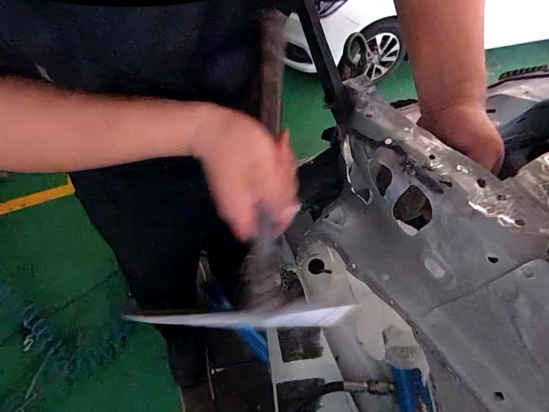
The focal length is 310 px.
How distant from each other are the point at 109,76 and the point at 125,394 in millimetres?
1736

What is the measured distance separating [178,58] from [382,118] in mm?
210

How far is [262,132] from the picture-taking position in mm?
269

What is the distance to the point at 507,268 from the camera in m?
0.217

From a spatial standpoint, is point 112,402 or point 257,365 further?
point 112,402

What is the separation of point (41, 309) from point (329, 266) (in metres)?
1.574

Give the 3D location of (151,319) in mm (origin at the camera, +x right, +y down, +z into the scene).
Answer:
(-114, 105, 286)

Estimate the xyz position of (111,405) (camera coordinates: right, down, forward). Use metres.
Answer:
(-0.782, 0.958, 1.484)

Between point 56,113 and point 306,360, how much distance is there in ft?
1.938

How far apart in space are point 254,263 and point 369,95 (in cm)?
22.3

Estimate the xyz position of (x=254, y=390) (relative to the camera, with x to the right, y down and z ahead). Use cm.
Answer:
(-6.8, 62.8, 104.1)

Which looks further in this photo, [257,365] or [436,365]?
[257,365]

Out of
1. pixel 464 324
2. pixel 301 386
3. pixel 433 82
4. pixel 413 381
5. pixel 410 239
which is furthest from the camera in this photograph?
pixel 301 386

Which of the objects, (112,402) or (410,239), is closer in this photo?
(410,239)

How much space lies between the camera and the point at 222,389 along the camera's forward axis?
1060 millimetres

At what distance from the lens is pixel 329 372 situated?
0.600 m

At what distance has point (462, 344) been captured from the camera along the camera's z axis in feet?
0.849

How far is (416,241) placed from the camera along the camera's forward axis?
0.942 feet

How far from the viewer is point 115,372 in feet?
5.034

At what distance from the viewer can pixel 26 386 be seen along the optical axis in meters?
1.318

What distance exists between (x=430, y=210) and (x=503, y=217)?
5.2 centimetres

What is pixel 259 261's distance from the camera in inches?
11.50

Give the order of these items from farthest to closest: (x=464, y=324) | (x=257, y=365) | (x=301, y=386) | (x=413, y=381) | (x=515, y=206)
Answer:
(x=257, y=365) → (x=301, y=386) → (x=413, y=381) → (x=464, y=324) → (x=515, y=206)
